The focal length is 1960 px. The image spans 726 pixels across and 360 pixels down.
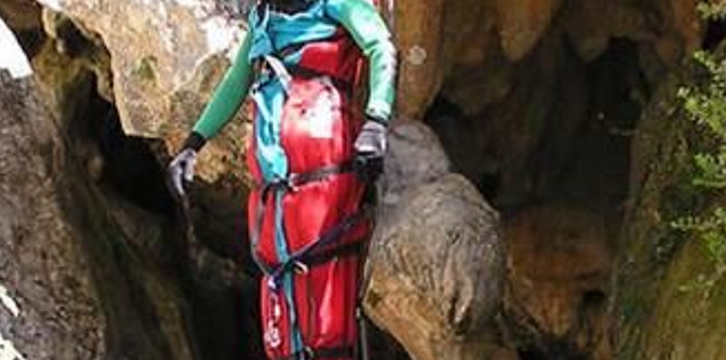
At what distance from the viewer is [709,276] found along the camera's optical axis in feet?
26.2

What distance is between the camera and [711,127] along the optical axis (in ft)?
25.4

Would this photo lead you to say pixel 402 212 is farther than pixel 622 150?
No

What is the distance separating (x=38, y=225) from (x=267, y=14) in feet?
5.73

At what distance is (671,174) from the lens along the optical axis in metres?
8.93

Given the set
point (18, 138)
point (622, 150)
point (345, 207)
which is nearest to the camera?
point (345, 207)

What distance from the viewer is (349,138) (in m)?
7.31

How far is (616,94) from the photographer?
1021 centimetres

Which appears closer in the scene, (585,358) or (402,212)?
(402,212)

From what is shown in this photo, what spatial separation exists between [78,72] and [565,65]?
2.47 metres

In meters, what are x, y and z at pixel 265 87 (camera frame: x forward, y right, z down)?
(7.35, -0.37, -0.35)

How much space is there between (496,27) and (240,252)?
175 cm

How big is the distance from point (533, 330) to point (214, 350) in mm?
1640

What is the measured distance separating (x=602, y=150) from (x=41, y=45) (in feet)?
9.89

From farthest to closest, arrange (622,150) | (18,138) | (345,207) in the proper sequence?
(622,150) → (18,138) → (345,207)

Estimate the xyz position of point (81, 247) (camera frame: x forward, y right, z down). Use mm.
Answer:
(8648, -1235, 296)

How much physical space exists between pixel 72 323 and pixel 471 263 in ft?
5.86

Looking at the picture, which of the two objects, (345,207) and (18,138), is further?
(18,138)

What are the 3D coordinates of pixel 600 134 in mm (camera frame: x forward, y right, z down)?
(10343, 1262, -241)

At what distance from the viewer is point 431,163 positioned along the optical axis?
8113mm

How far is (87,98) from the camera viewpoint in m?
9.51

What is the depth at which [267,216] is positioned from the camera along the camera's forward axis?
7242 millimetres

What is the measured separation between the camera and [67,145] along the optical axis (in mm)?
9159
